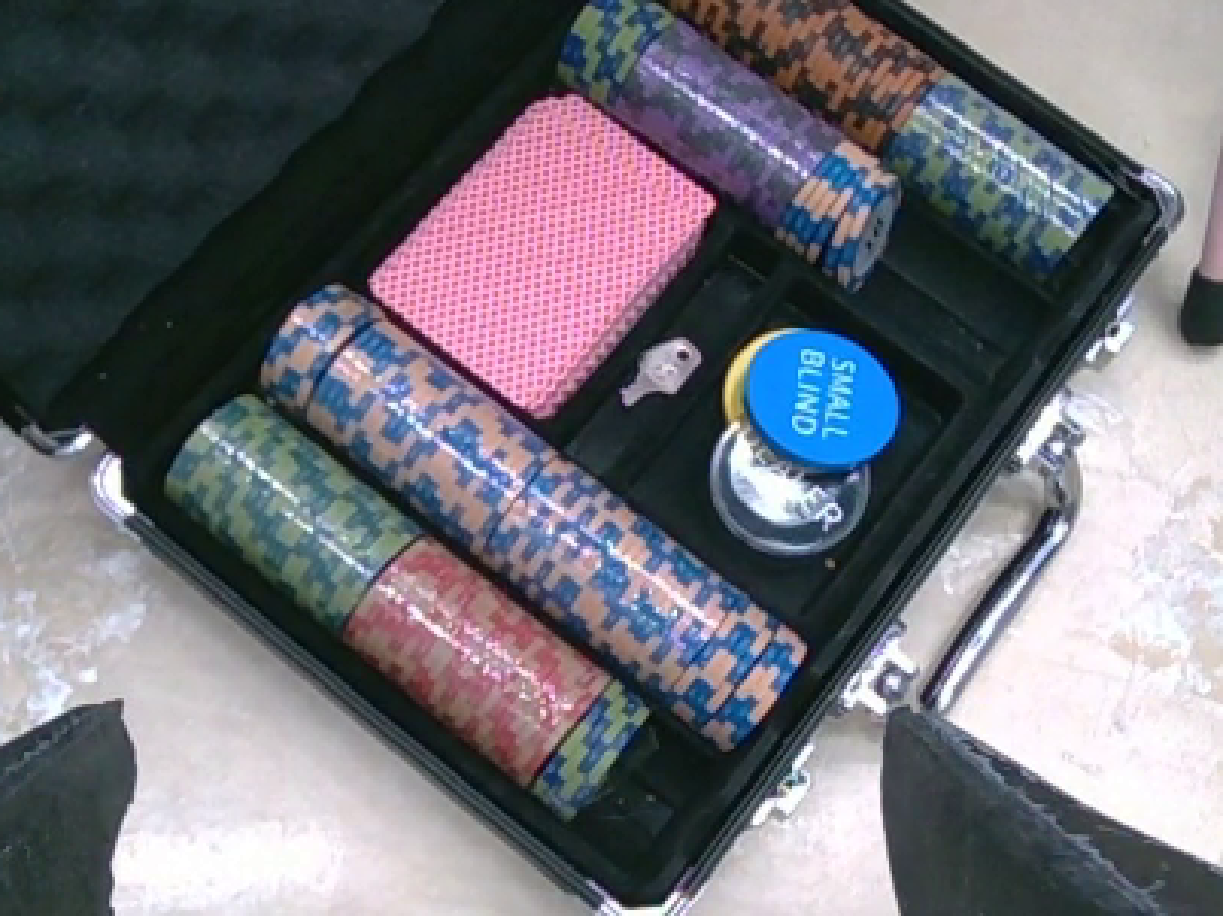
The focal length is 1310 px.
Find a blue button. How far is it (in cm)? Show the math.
Position in the image: (817, 389)
Edge pixels: (751, 365), (892, 436)
Size in the image = sqrt((892 - 751)^2 + (436 - 365)^2) = 158 px
Real size: about 4.9 cm
Distance = focal length * real size / size in the image = 1310 * 4.9 / 158 = 40.6 cm
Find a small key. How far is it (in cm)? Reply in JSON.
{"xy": [666, 365], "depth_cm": 42.4}
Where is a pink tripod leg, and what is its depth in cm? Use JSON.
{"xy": [1212, 304], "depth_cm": 43.5}
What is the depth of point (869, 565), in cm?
39.1
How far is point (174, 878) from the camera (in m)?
0.376
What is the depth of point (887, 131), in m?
0.421
